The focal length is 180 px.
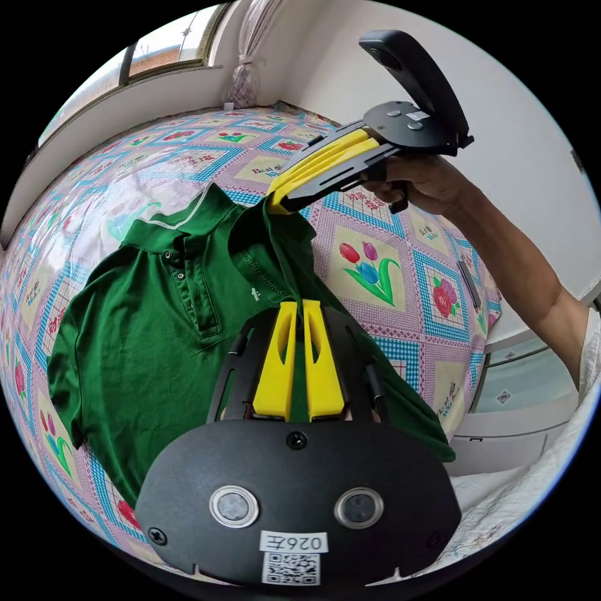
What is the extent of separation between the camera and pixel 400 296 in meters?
0.423

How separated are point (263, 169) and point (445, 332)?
80.5 cm

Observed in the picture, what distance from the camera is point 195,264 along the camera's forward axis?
0.300 m

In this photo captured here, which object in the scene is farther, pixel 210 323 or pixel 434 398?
pixel 434 398

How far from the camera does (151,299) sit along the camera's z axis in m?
0.246

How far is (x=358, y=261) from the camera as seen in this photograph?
1.379 feet

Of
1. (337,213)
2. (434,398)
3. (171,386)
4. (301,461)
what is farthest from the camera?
(337,213)

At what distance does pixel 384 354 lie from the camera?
34.5 centimetres

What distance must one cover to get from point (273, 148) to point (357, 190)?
0.423m

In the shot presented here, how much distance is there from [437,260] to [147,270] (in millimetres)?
912

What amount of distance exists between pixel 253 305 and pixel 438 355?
1.637 feet

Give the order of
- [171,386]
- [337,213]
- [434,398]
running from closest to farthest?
[171,386] < [434,398] < [337,213]

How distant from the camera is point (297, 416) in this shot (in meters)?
0.243

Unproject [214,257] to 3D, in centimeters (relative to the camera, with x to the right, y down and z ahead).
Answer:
(-17.6, -9.5, 31.8)

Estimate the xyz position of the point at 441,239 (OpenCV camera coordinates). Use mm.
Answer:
(679, -322, 664)

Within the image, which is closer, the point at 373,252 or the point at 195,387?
the point at 195,387

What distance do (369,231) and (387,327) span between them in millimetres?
295

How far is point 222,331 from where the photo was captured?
0.268 m

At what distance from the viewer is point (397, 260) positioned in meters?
0.479

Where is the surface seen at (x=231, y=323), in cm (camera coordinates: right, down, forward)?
(-11.9, 3.0, 27.9)

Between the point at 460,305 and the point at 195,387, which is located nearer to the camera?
the point at 195,387

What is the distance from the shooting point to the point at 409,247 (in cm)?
52.9

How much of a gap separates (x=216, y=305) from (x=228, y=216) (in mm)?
208
